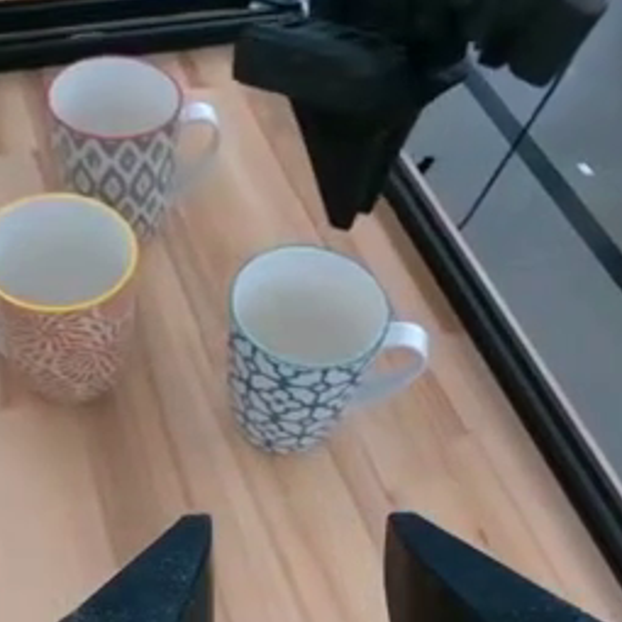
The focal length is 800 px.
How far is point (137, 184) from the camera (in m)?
0.515
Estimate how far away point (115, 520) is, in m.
0.458
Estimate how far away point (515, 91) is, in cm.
224.1
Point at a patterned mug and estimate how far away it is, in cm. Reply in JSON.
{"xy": [35, 289], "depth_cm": 44.6}
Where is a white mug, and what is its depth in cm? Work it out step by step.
Location: (123, 110)
Opposite edges: (52, 83), (188, 181)
Size in the image = sqrt((188 - 52)^2 + (181 - 83)^2) = 168 px
True size: about 10.6 cm
Distance = focal length * true size / size in the image = 800 * 10.6 / 168 = 50.5 cm
